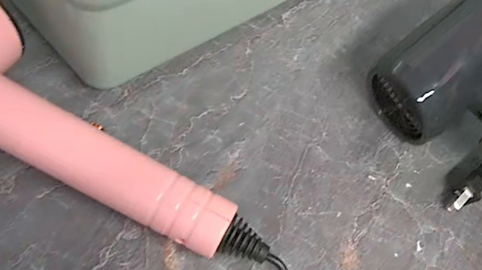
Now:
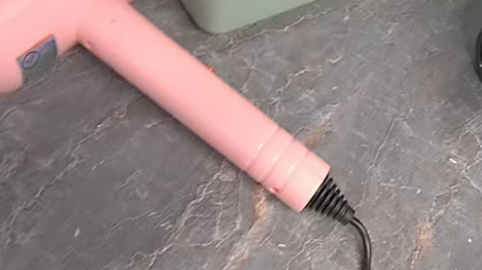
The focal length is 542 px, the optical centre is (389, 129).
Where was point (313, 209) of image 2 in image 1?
[226, 253]
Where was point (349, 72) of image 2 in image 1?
[256, 105]
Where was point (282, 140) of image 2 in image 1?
[183, 188]
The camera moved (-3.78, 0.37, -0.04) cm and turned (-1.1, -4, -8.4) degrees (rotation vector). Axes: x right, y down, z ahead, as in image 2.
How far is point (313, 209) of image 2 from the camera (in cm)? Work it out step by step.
Match in image 1: (226, 253)
Lens distortion: small, but non-square pixels can throw off triangulation
Estimated depth ≈ 34.7 cm
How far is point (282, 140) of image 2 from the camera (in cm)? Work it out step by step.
Match in image 1: (183, 188)
Lens distortion: small
Without the rotation = (183, 188) rotated by (1.1, 4, 8.4) degrees = (220, 149)
Parallax in x = 220 - 282 = -62 px
Pixels from centre = 220 - 389 = -169 px
Depth = (focal length × move right - pixels from centre × move ahead) / parallax = (542 × (-3.78) - (-169) × (-0.04)) / (-62) = (-2048.76 - 6.76) / (-62) = -2055.52 / (-62) = 33.2 cm
